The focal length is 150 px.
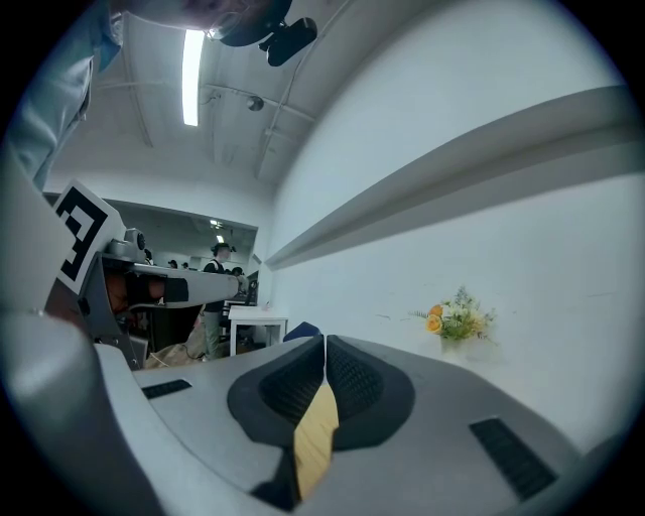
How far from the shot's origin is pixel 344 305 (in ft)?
2.78

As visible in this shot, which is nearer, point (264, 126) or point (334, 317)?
point (334, 317)

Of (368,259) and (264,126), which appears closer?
(368,259)

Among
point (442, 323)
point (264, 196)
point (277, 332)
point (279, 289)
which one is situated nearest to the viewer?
point (442, 323)

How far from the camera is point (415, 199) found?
561mm

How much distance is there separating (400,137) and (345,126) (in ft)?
2.01

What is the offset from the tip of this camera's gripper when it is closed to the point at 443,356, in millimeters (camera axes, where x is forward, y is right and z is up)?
(180, 306, -197)

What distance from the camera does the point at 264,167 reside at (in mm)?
2477

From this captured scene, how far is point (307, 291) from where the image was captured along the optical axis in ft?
4.16

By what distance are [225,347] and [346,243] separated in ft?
8.53

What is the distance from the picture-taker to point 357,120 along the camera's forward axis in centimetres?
73.1

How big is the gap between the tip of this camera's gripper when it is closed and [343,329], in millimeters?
796

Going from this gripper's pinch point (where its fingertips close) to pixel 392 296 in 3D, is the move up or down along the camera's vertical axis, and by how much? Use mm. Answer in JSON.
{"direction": "down", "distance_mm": 110}

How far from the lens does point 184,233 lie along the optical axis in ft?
15.81

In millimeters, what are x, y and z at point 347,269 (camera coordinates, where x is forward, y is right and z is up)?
(881, 127, -71)

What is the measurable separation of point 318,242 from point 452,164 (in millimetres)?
999

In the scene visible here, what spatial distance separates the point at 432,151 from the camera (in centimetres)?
35.2

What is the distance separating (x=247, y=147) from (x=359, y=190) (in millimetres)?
2722

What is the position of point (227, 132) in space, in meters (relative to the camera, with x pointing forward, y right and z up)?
(1.778, -1.573, 2.007)

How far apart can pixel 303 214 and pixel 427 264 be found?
37.68 inches

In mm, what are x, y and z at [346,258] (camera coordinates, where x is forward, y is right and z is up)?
(903, 124, -6)

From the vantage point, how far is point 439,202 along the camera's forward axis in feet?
1.54

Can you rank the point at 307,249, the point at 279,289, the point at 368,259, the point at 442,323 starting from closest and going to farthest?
the point at 442,323
the point at 368,259
the point at 307,249
the point at 279,289

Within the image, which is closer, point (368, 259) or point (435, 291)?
point (435, 291)

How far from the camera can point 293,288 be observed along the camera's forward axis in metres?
1.55

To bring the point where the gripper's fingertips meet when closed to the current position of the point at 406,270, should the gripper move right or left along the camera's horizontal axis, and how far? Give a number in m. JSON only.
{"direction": "right", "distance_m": 0.328}

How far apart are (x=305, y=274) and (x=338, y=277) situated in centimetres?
48.9
